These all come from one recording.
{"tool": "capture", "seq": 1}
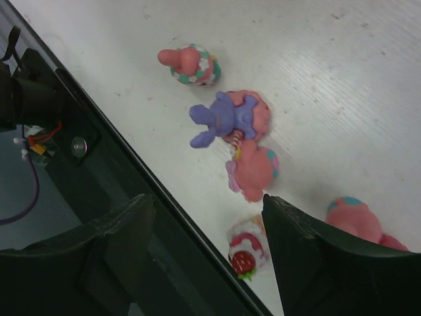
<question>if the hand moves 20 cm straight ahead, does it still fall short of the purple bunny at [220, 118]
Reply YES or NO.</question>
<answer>NO.</answer>
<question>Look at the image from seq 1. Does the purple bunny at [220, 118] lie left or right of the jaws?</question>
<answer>Right.</answer>
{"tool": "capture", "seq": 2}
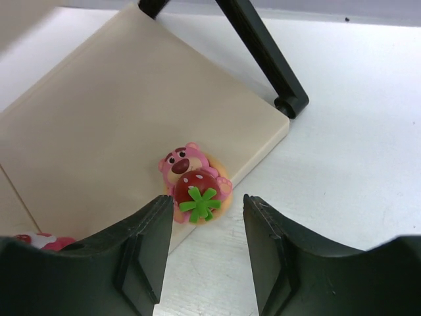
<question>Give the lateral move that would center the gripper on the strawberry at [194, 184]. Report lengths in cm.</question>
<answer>Left: 0.6 cm.</answer>
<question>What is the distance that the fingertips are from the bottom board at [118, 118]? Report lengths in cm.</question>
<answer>15.0 cm.</answer>
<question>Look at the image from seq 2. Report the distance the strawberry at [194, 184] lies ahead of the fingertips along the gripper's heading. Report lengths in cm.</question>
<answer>1.1 cm.</answer>
